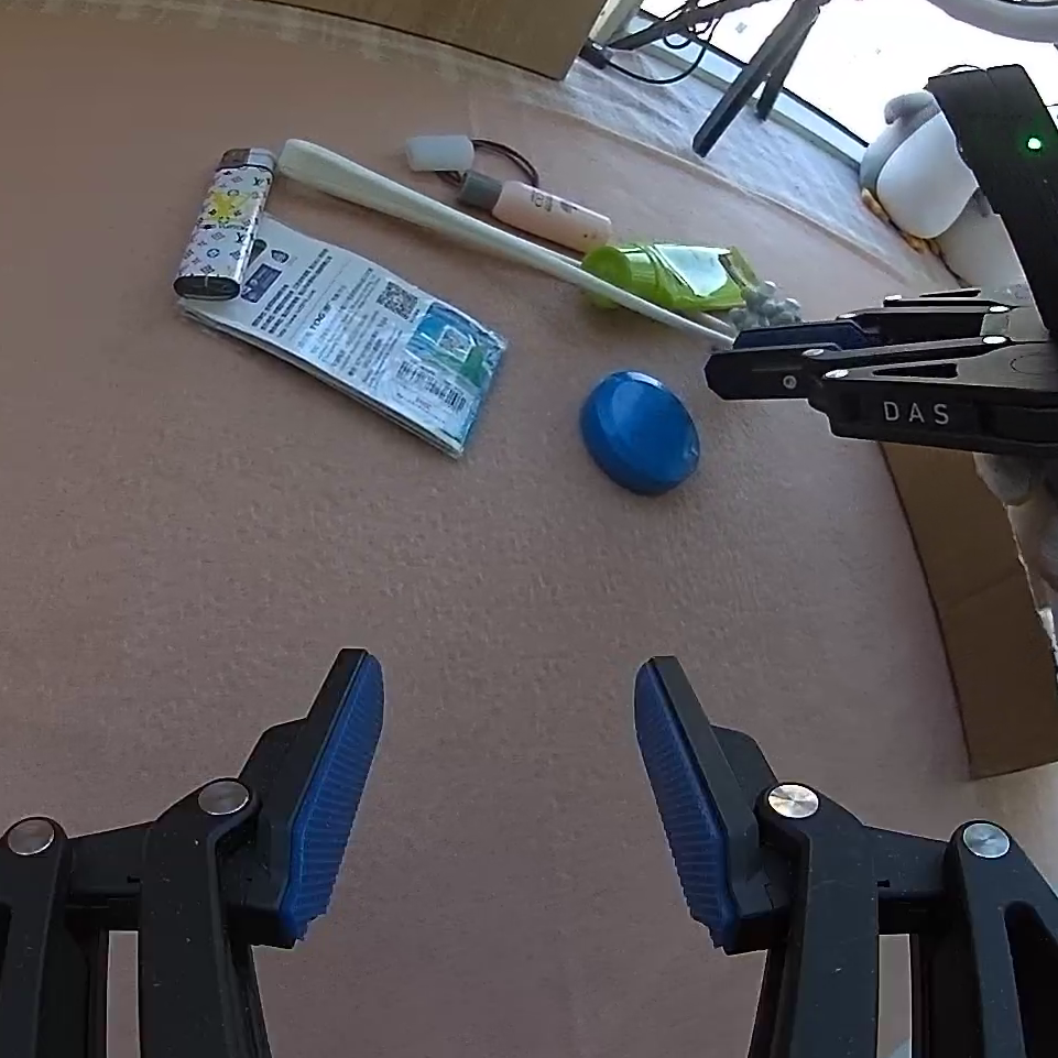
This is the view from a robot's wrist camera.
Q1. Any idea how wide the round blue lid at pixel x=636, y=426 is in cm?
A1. About 4.9 cm across.

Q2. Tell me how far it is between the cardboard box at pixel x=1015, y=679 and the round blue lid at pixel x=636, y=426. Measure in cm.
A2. That's roughly 24.4 cm.

